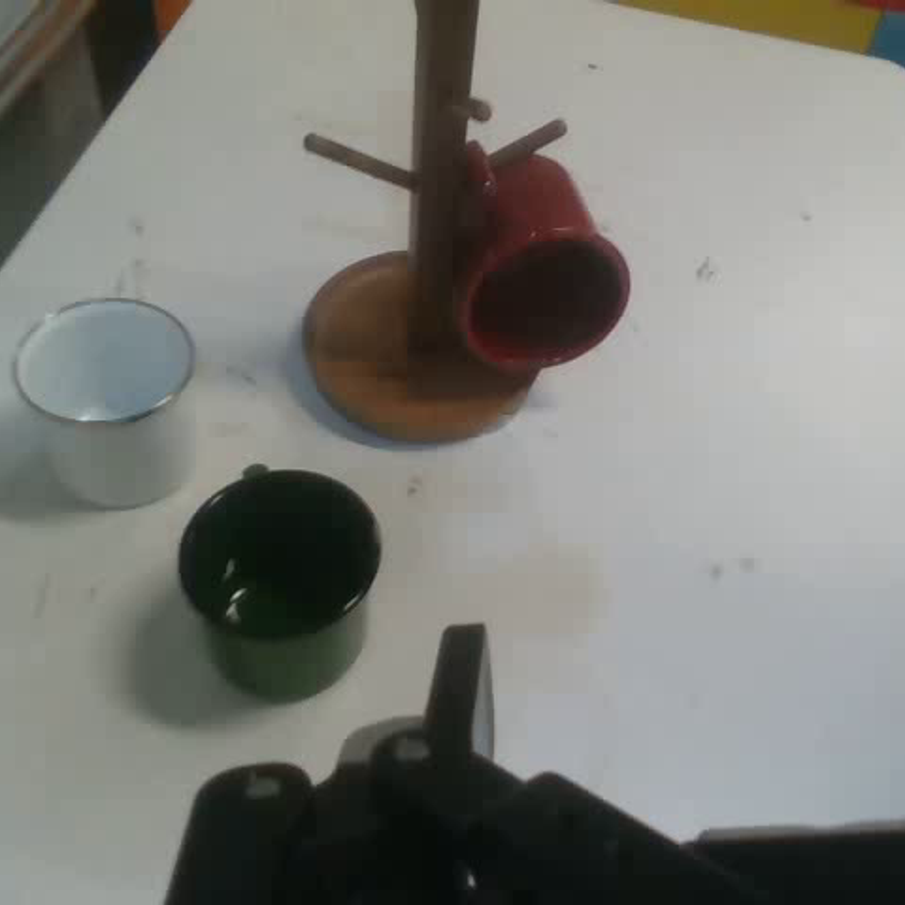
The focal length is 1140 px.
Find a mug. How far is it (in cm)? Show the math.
Location: (542, 281)
Endpoints: (536, 368), (552, 162)
Apparent size = sqrt((552 - 536)^2 + (368 - 162)^2) = 207 px
Physical size ≈ 11.8 cm
Depth = focal length * physical size / apparent size = 1140 * 11.8 / 207 = 65.0 cm
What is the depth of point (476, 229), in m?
0.620
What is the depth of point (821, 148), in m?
0.893
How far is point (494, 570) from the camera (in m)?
0.630
